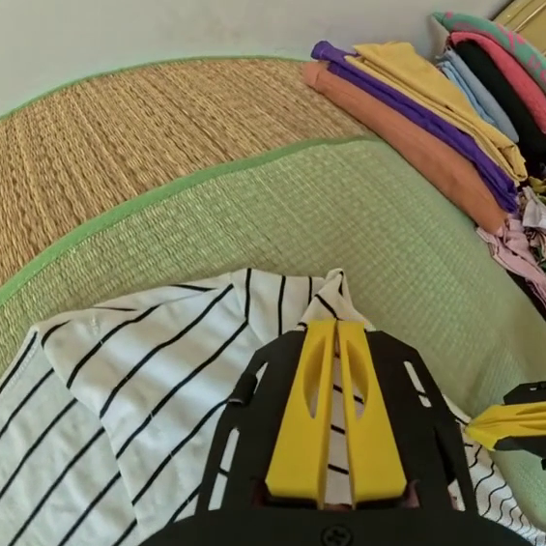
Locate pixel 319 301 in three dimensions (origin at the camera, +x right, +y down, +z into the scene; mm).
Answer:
(45, 28, 265)

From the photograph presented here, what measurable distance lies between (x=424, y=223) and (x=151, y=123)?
47.6cm

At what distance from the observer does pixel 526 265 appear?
475 millimetres

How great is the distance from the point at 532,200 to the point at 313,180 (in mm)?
724

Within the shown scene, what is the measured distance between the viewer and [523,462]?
0.227 meters

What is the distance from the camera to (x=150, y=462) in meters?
0.161

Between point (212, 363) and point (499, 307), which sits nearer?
point (212, 363)

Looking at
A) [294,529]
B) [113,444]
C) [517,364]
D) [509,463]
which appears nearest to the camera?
[294,529]

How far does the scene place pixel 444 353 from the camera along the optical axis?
0.298 m

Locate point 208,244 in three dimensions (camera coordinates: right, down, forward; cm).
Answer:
(-6.7, -3.1, 28.2)

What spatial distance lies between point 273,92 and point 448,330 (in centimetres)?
56.3

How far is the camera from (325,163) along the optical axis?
428 millimetres

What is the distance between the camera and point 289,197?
1.165ft

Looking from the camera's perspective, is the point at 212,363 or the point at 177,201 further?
the point at 177,201

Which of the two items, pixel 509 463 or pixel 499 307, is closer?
pixel 509 463

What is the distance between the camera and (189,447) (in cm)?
17.4

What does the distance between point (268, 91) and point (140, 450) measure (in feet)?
2.039

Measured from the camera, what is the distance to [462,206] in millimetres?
521

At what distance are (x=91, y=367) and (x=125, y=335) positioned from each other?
0.124 ft

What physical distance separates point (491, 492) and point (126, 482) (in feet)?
1.331

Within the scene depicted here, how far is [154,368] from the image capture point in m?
0.199

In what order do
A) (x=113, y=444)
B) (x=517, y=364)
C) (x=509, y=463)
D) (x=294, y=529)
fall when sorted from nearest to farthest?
(x=294, y=529)
(x=113, y=444)
(x=509, y=463)
(x=517, y=364)

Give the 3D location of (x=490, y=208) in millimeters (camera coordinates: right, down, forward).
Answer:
(453, -167, 464)
